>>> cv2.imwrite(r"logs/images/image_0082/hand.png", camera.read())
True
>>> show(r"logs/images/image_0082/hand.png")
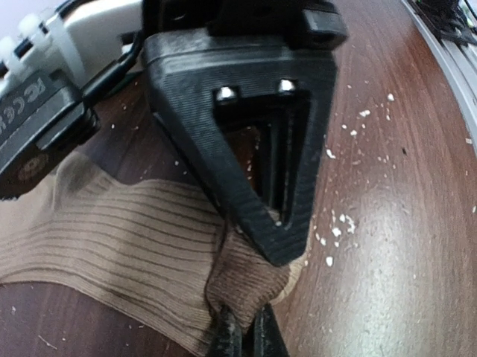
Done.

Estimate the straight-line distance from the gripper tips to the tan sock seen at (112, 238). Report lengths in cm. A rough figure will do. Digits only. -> 8
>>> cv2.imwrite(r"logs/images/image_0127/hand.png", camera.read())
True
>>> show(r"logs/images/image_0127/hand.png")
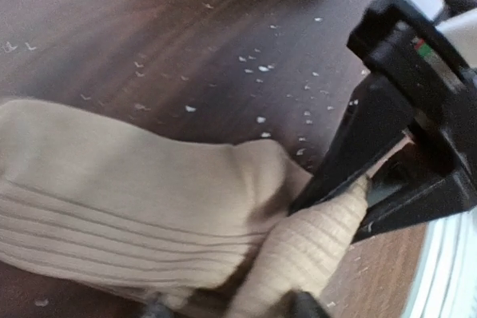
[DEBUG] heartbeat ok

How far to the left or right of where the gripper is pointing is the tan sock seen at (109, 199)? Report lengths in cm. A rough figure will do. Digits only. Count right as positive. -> -5
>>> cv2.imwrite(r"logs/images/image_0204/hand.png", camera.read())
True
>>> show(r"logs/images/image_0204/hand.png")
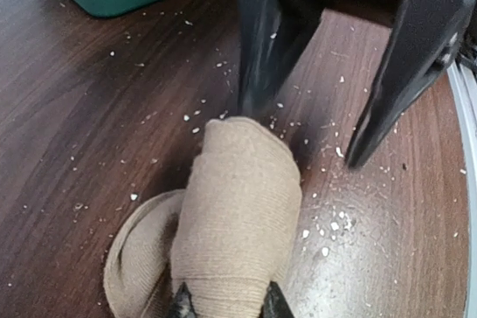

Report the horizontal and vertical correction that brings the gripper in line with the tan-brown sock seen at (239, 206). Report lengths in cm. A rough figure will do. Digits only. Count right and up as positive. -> [0, 3]
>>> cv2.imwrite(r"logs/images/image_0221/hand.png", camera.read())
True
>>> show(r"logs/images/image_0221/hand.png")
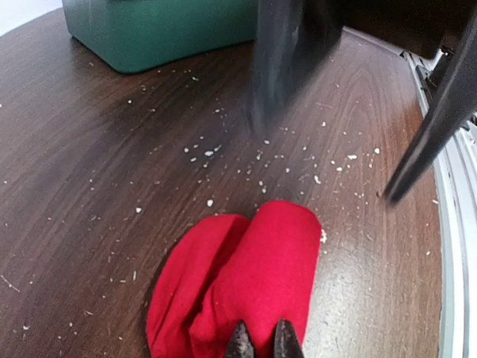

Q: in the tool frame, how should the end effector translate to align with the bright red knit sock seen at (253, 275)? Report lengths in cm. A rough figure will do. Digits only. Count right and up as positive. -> [0, 2]
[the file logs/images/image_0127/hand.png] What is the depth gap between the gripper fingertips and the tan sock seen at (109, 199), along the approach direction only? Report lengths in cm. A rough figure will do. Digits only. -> 3
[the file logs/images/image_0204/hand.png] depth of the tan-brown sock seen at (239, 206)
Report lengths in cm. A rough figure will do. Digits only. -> 9
